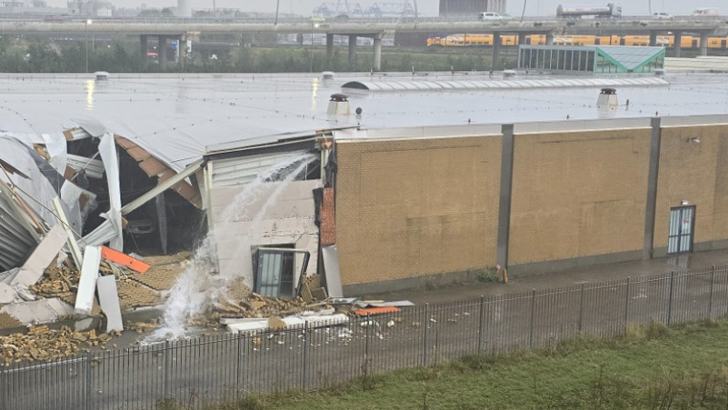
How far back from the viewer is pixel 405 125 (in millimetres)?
27048

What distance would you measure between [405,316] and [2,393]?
30.7ft

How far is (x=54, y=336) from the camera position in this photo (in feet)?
66.0

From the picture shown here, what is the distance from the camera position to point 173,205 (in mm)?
24930

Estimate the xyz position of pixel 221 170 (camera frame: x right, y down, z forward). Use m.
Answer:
(-3.10, -0.75, 23.62)

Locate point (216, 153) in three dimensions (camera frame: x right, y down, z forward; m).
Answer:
(-3.19, -1.12, 23.54)

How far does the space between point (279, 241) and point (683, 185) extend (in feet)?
42.3

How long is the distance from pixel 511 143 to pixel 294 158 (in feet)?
20.0

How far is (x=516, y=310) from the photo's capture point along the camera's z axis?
23.8m

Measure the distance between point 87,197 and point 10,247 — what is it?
11.5ft

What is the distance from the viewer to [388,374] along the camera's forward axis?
61.2 ft

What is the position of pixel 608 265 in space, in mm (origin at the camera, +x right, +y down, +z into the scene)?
(6476, 1599, 29441)

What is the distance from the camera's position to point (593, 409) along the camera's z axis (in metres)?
17.2

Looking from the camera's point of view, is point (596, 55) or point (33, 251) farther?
point (596, 55)

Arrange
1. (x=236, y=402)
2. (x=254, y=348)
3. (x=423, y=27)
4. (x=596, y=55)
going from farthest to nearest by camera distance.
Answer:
1. (x=423, y=27)
2. (x=596, y=55)
3. (x=254, y=348)
4. (x=236, y=402)

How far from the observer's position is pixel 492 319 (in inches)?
907

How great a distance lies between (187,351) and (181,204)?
686cm

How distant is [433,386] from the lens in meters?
18.2

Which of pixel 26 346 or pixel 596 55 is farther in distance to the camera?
pixel 596 55

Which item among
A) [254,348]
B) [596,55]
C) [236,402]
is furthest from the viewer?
[596,55]

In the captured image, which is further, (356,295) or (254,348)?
(356,295)

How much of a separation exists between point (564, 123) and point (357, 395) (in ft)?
42.9

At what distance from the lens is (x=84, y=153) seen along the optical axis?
26.3 meters
